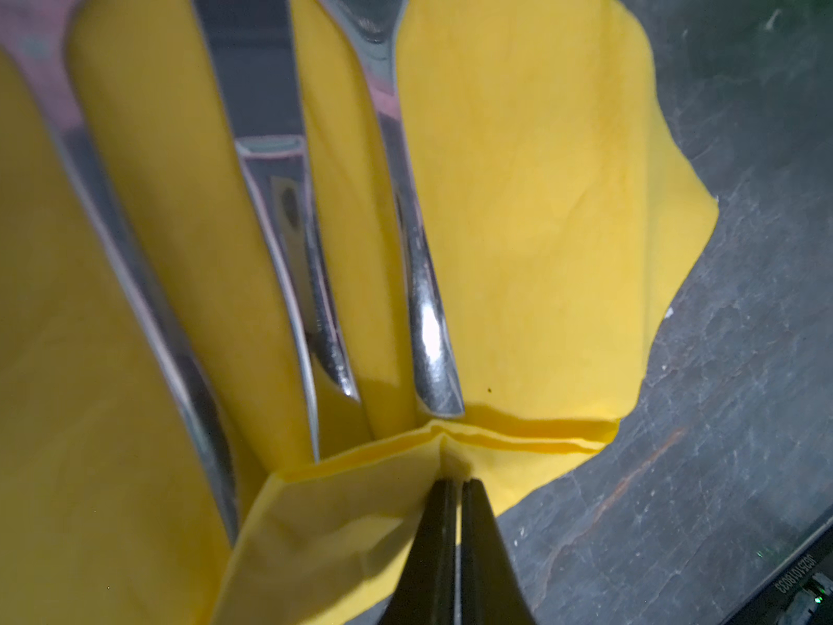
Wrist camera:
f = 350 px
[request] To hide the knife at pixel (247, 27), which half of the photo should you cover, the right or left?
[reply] Left
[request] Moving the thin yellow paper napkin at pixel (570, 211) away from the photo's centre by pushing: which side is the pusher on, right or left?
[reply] Left
